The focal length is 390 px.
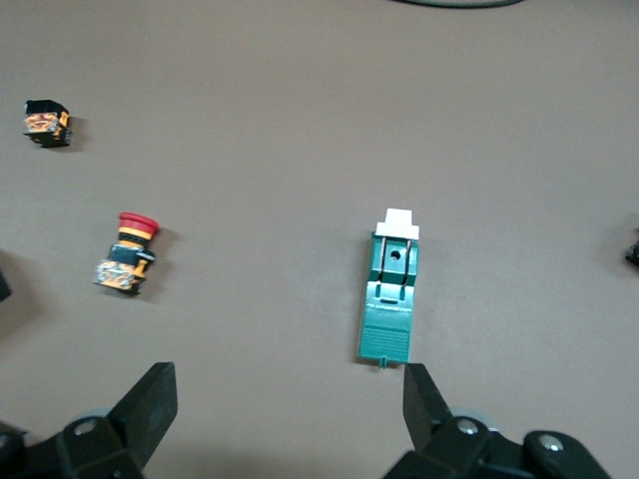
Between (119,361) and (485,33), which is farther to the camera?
(485,33)

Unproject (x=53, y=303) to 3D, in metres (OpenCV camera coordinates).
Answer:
(-0.270, 0.060, 0.386)

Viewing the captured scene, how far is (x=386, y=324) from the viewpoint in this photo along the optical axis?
343 millimetres

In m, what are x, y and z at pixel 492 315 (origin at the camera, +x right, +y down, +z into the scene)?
(0.165, 0.070, 0.373)

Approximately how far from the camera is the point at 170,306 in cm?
38.2

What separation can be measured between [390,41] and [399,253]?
11.47 inches

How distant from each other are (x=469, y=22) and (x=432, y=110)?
0.143 m

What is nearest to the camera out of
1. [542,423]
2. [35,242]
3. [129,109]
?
[542,423]

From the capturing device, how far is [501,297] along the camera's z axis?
1.241 feet

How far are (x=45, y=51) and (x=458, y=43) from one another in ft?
1.692

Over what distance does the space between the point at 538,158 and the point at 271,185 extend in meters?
0.296

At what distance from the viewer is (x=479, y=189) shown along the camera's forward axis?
1.358 feet

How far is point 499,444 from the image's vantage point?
4.11 inches

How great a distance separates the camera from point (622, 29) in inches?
18.65

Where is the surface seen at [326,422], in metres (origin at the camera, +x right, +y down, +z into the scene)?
(0.004, 0.161, 0.348)

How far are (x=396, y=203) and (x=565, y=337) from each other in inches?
8.16

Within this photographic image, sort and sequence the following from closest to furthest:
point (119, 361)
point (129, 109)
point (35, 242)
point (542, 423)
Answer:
point (542, 423), point (119, 361), point (35, 242), point (129, 109)

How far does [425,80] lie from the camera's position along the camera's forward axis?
0.457 meters

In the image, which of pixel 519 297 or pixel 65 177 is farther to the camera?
pixel 65 177

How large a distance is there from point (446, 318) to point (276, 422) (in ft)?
0.613

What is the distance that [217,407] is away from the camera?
354 mm

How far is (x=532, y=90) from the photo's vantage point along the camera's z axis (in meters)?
0.451
